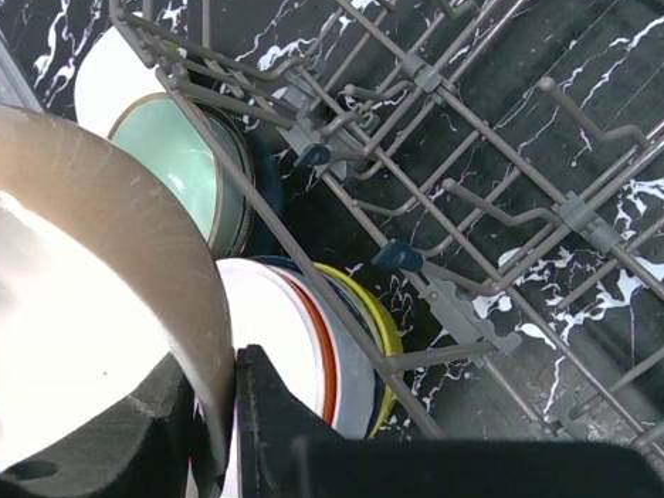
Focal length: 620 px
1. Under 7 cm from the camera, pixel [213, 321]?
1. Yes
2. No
2. No
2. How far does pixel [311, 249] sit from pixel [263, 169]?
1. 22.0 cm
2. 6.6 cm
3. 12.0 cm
2. 6.6 cm
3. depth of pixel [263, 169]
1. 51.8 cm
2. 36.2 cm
2. 36.2 cm
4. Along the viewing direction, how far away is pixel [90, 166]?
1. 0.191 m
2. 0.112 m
2. 0.112 m
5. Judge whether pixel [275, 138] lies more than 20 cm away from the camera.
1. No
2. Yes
2. Yes
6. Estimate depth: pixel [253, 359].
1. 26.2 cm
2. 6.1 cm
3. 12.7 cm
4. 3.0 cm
3. 12.7 cm
